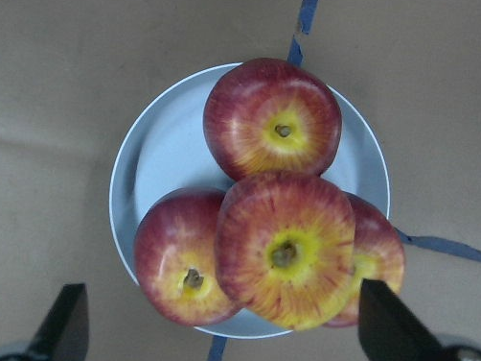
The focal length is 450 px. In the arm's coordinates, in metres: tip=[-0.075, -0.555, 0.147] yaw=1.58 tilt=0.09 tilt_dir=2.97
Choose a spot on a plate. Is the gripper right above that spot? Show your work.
Plate: at (163, 157)
Spot straight below the gripper: (215, 266)
Gap right in the image ~ -0.027 m
Gap up in the image ~ 0.039 m
Image right, in the arm's axes = (cos(yaw), sin(yaw)) = (cos(1.58), sin(1.58)) = (-0.009, 1.000)
Image up, in the arm's axes = (-sin(yaw), cos(yaw)) = (-1.000, -0.009)
Move = gap right * image right + gap up * image up = -0.027 * (-0.009, 1.000) + 0.039 * (-1.000, -0.009) = (-0.039, -0.027) m
Target = tip + move = (-0.075, -0.555) + (-0.039, -0.027) = (-0.114, -0.582) m
Length of the move = sqrt((-0.039)**2 + (-0.027)**2) = 0.047 m
Lined up (within 0.02 m)? 0.047 >= 0.02, so no
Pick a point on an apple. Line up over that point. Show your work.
Apple: at (272, 117)
Spot straight below the gripper: (215, 266)
Gap right in the image ~ 0.035 m
Gap up in the image ~ 0.064 m
Image right, in the arm's axes = (cos(yaw), sin(yaw)) = (cos(1.58), sin(1.58)) = (-0.009, 1.000)
Image up, in the arm's axes = (-sin(yaw), cos(yaw)) = (-1.000, -0.009)
Move = gap right * image right + gap up * image up = 0.035 * (-0.009, 1.000) + 0.064 * (-1.000, -0.009) = (-0.064, 0.034) m
Target = tip + move = (-0.075, -0.555) + (-0.064, 0.034) = (-0.139, -0.521) m
Length of the move = sqrt((-0.064)**2 + 0.034**2) = 0.072 m
Lined up before moving (within 0.02 m)? 0.072 >= 0.02, so no
